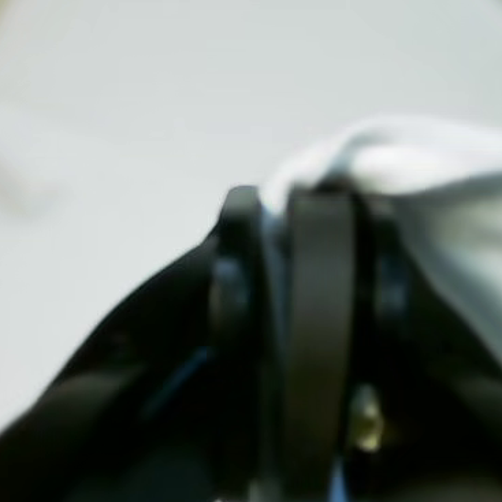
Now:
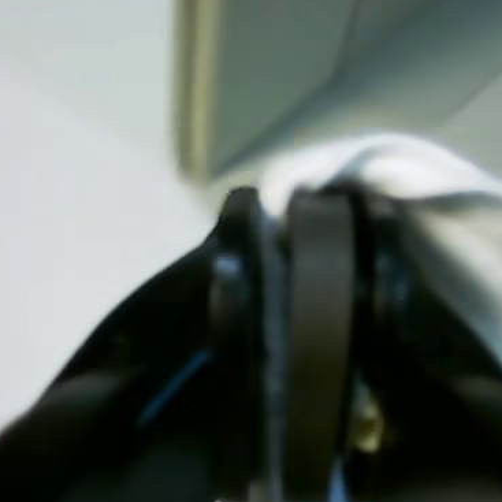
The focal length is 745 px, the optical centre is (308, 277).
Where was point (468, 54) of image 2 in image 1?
out of view
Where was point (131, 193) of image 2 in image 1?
out of view
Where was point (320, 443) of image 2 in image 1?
on the gripper
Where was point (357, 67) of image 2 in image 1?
out of view
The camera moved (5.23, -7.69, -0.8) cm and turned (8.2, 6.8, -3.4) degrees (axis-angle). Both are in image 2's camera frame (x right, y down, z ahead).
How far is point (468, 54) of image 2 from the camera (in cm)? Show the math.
Same point in image 1: out of view, so can't triangulate
Depth by eye ≈ 41.7 cm
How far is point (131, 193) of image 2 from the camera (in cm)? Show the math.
Same point in image 1: out of view, so can't triangulate
Depth by eye ≈ 34.7 cm
